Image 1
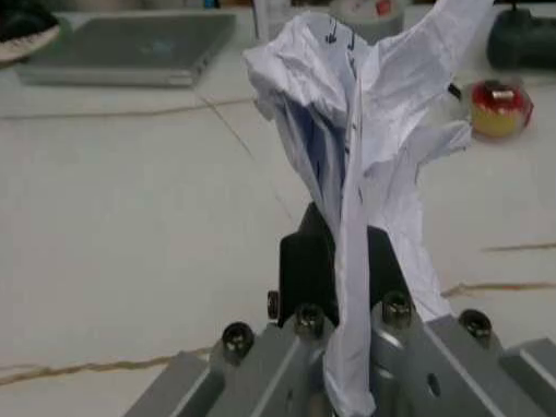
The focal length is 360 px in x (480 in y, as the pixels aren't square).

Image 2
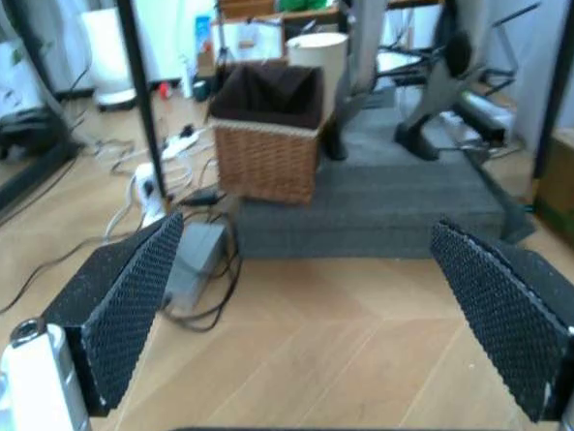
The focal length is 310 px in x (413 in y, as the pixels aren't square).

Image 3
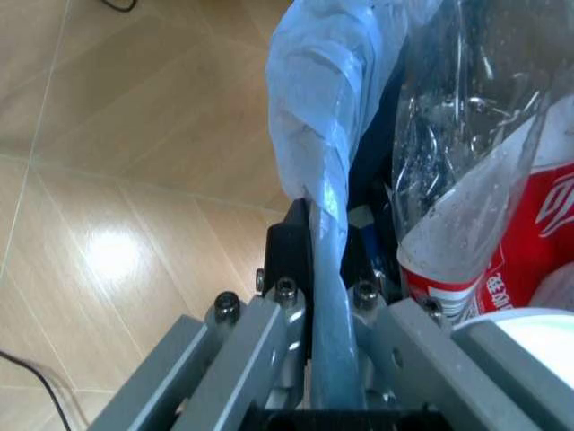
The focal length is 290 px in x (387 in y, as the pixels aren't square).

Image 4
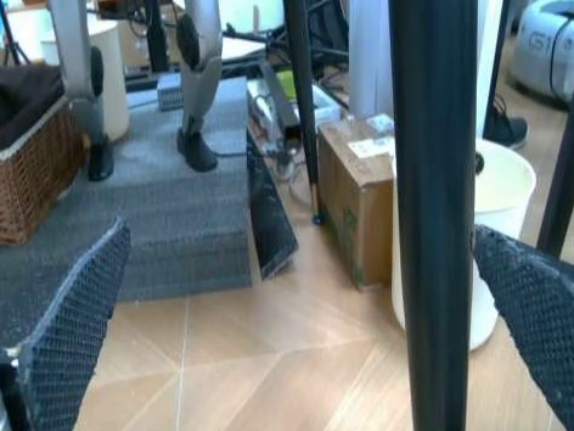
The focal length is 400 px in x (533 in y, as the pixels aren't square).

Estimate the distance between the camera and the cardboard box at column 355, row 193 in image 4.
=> 85.0 cm
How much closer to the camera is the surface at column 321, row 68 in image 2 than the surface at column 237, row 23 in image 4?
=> 102.6 cm
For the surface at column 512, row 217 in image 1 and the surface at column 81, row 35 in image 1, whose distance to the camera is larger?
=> the surface at column 81, row 35 in image 1
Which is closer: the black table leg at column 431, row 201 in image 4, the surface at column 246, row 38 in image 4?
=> the black table leg at column 431, row 201 in image 4
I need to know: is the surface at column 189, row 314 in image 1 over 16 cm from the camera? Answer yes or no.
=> yes
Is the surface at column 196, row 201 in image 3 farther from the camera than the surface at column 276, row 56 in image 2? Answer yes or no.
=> no
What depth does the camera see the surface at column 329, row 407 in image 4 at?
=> 70.3 cm
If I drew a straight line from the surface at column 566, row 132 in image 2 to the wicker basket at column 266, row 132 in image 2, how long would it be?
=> 91.0 cm
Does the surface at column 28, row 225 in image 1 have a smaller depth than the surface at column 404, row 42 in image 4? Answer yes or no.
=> no
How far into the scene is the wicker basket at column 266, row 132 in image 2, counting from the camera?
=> 91.0 cm
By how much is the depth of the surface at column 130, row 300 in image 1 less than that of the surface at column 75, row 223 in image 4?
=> 67.9 cm
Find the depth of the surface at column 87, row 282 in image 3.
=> 73.5 cm
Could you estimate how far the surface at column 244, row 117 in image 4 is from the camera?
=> 142.6 cm
